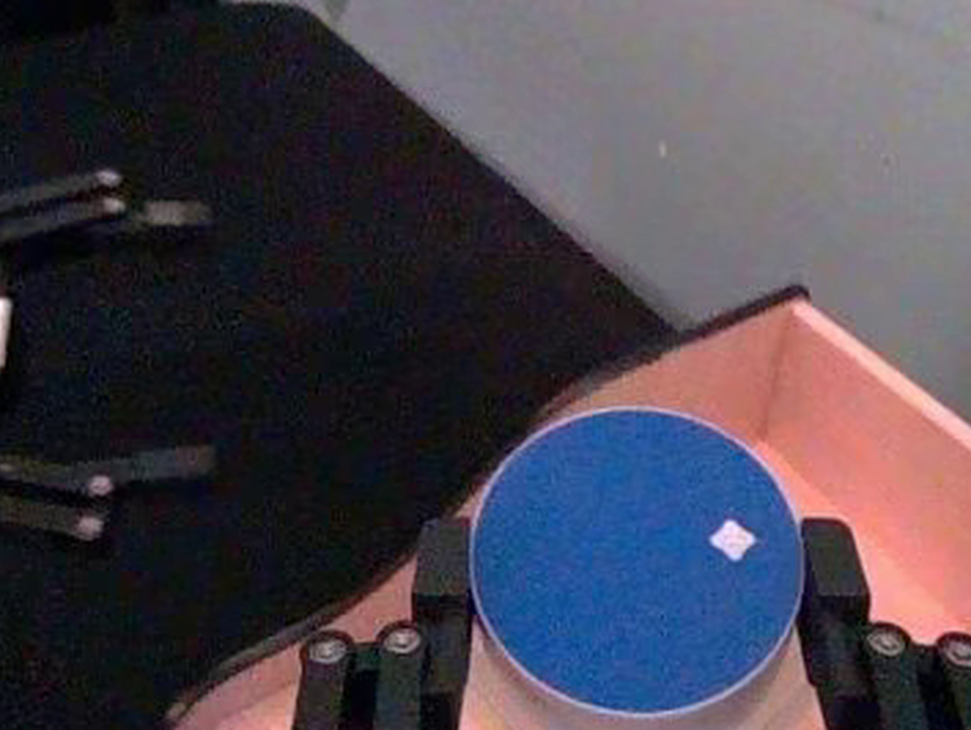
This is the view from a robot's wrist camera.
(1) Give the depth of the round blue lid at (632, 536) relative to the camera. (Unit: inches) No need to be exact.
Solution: About 6 inches
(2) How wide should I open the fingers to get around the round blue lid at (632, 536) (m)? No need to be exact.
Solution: About 0.05 meters
